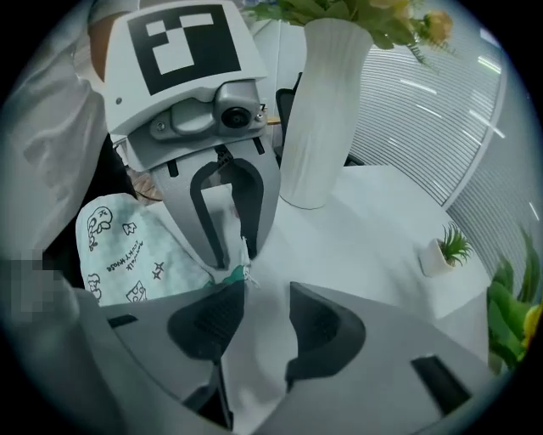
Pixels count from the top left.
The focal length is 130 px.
[INFO] further back: point (213, 147) or point (223, 201): point (223, 201)
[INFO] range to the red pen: no red pen in view
[INFO] camera-to-tall white ribbed vase distance: 4.4 inches
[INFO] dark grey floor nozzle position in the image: can't see any dark grey floor nozzle
